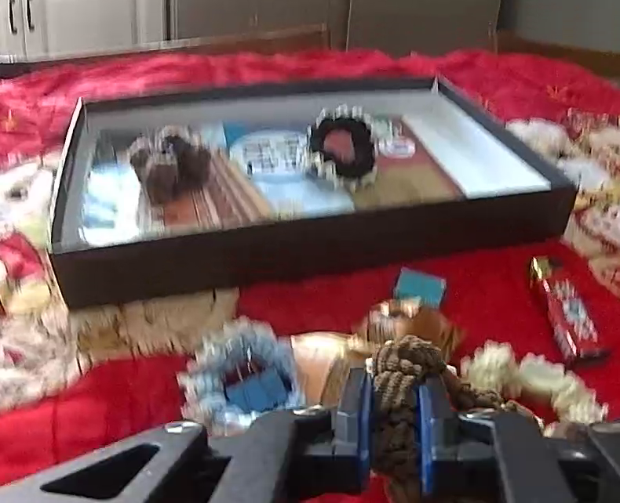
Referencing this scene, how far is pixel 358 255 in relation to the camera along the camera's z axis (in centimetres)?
32.9

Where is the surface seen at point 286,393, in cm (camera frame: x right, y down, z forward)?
(-1.1, 6.2, 25.2)

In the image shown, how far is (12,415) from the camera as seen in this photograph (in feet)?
0.781

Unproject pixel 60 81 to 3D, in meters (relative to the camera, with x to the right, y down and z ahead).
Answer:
(-0.275, -0.180, 0.573)

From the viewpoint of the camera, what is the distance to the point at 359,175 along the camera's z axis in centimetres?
40.3

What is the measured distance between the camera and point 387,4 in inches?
57.12

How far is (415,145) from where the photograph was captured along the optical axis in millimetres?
466

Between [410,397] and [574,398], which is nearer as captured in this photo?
[410,397]

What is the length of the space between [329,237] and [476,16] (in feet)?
4.785

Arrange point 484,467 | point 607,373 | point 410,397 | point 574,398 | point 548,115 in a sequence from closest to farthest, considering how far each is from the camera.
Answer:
point 484,467, point 410,397, point 574,398, point 607,373, point 548,115

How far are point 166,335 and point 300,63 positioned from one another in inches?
16.80

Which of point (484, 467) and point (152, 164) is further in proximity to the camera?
point (152, 164)

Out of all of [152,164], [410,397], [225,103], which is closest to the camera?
[410,397]

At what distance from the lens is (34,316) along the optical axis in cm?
29.3

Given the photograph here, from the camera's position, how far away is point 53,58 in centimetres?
68.1

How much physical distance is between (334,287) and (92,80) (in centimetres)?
41.1

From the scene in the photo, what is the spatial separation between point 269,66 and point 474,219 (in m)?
0.360

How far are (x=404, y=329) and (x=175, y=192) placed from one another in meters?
0.206

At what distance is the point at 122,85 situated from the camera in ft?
1.844

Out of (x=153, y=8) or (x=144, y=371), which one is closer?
(x=144, y=371)

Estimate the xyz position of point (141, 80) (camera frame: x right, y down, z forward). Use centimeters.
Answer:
(-17.8, -17.4, 57.0)

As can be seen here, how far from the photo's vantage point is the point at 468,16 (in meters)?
1.525

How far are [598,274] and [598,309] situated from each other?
0.127 ft
